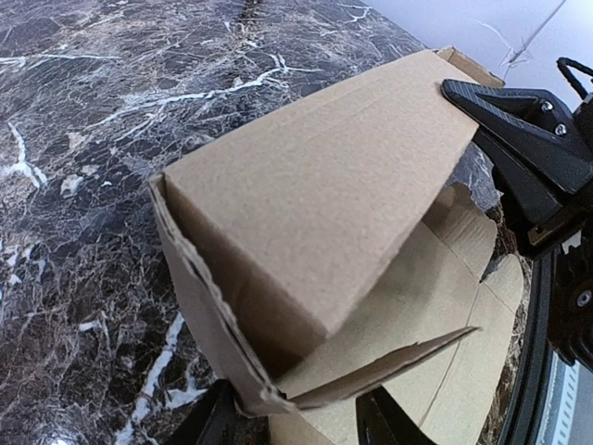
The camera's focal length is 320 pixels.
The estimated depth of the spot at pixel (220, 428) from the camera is 7.5 centimetres.
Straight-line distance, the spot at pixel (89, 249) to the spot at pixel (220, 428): 11.5 centimetres.
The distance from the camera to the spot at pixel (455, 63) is 17.6 centimetres.
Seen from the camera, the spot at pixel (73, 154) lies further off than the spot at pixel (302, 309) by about 10.8 centimetres.
